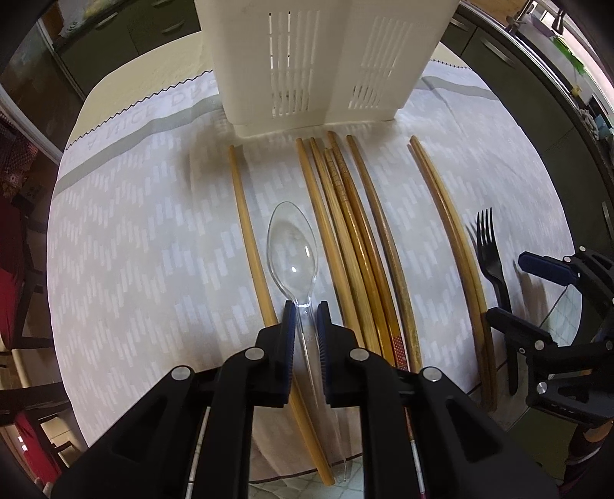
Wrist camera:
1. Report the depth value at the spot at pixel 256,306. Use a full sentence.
The estimated depth of the spot at pixel 256,306 from the camera is 0.124 m.
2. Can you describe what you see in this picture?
A black gripper reaches over a table with a pale patterned cloth, where a clear spoon, a black fork, several wooden chopsticks and a white slotted container are laid out.
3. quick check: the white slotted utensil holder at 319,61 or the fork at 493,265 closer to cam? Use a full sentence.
Comparing the white slotted utensil holder at 319,61 and the fork at 493,265, the smaller distance from the camera belongs to the white slotted utensil holder.
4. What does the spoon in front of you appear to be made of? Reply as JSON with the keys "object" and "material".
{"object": "spoon", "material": "clear plastic"}
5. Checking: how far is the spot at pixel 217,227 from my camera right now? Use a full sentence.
The z-distance from the camera to the spot at pixel 217,227 is 0.132 m.
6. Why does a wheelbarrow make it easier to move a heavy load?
It acts as a lever, with the wheel carrying much of the weight so you lift only part of it.
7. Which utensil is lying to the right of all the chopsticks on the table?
The black fork is to the right of the chopsticks.
